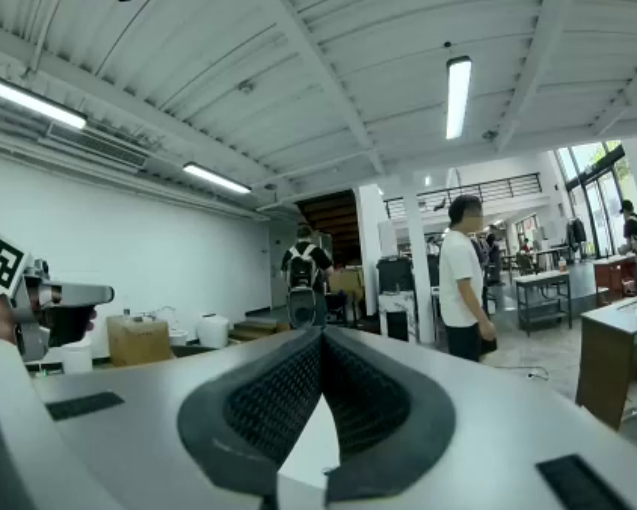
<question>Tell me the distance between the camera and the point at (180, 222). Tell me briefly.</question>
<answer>It's 11.9 ft away.</answer>
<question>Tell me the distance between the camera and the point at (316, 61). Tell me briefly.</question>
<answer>It's 4.3 ft away.</answer>
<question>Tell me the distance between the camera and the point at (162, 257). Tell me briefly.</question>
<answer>It's 10.8 ft away.</answer>
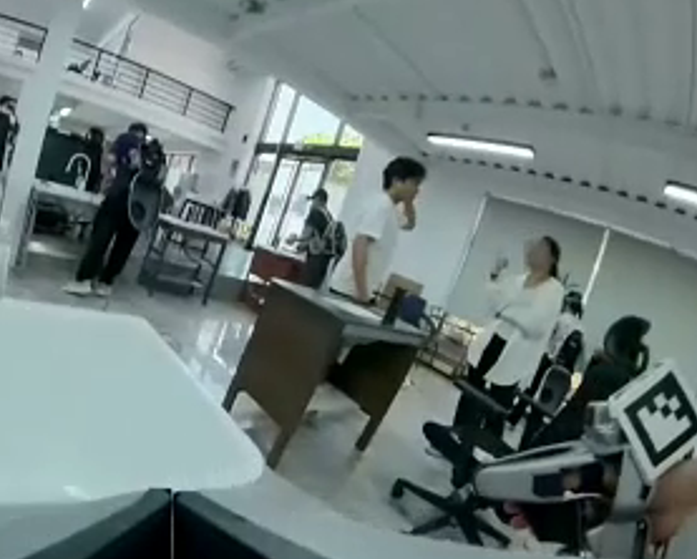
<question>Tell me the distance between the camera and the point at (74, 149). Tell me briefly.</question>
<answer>It's 8.7 ft away.</answer>
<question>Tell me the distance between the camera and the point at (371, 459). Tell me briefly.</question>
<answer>It's 7.0 ft away.</answer>
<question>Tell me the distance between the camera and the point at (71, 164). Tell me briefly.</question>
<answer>It's 8.6 ft away.</answer>
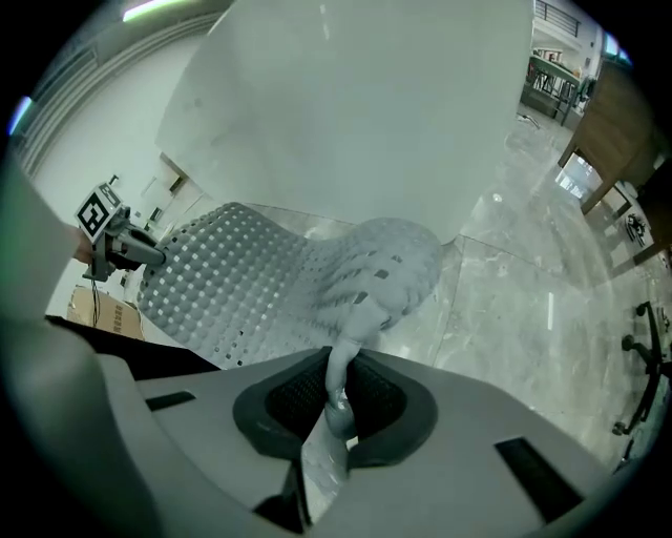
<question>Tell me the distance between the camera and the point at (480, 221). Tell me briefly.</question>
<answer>It's 1.3 ft away.</answer>
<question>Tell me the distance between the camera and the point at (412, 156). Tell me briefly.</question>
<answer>It's 0.7 ft away.</answer>
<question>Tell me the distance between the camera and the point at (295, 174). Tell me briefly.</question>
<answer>It's 1.3 ft away.</answer>
